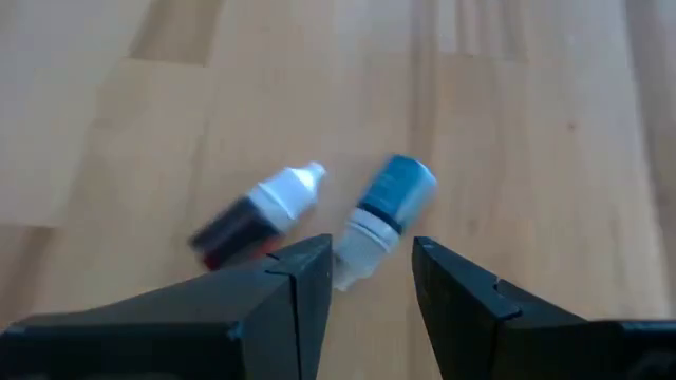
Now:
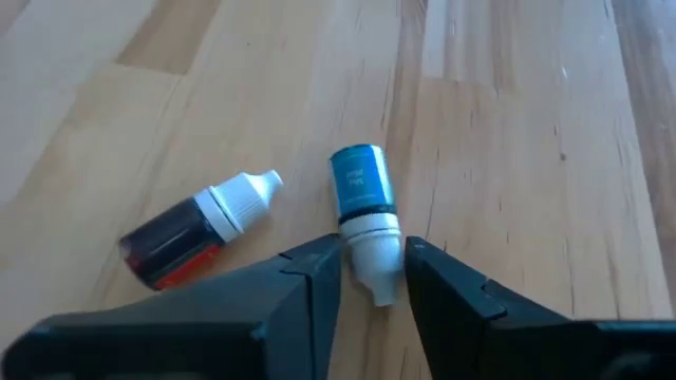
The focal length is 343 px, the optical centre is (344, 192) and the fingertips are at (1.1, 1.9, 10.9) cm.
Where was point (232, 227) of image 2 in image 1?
[287, 218]
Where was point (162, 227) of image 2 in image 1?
[225, 226]
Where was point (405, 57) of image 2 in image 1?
[420, 32]
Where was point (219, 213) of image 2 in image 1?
[273, 208]
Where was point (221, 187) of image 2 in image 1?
[272, 184]
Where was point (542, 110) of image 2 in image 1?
[551, 78]
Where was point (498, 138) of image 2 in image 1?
[512, 110]
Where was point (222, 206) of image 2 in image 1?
[275, 201]
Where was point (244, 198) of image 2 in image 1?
[294, 191]
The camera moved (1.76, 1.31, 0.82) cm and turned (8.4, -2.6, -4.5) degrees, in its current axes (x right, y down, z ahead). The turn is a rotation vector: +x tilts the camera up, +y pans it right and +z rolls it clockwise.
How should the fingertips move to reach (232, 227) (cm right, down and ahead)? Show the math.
Same point in image 1: (287, 218)
Lens distortion: small
Corrected for the turn = (287, 218) rotated by (-8.4, 2.6, 4.5) degrees = (298, 265)
Disparity in x = 298 - 232 = 66 px
Pixels from centre = 298 - 344 = -46 px
Depth = (focal length * move right - pixels from centre * move ahead) / disparity = (343 * 1.76 - (-46) * 0.82) / 66 = (603.68 - (-37.72)) / 66 = 641.4 / 66 = 9.7 cm
Right of the camera = (x - centre x) * depth / focal length = (232 - 344) * 9.7 / 343 = -3.2 cm
Down from the camera = (y - centre y) * depth / focal length = (227 - 192) * 9.7 / 343 = 1.0 cm
Offset = (right, down, depth) - fingertips = (-3.2, 1.0, 9.7) - (1.1, 1.9, 10.9) = (-4.3, -0.9, -1.2) cm
Between the fingers? maybe
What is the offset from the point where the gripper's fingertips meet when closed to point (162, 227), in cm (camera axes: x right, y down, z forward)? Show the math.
Same point in image 1: (225, 226)
Lens distortion: small
Corrected for the turn = (225, 226) rotated by (-8.4, 2.6, 4.5) degrees = (235, 268)
Disparity in x = 235 - 162 = 73 px
Pixels from centre = 235 - 344 = -109 px
Depth = (focal length * move right - pixels from centre * move ahead) / disparity = (343 * 1.76 - (-109) * 0.82) / 73 = (603.68 - (-89.38)) / 73 = 693.06 / 73 = 9.5 cm
Right of the camera = (x - centre x) * depth / focal length = (162 - 344) * 9.5 / 343 = -5.0 cm
Down from the camera = (y - centre y) * depth / focal length = (227 - 192) * 9.5 / 343 = 1.0 cm
Offset = (right, down, depth) - fingertips = (-5.0, 1.0, 9.5) - (1.1, 1.9, 10.9) = (-6.1, -0.9, -1.4) cm
Between the fingers? no
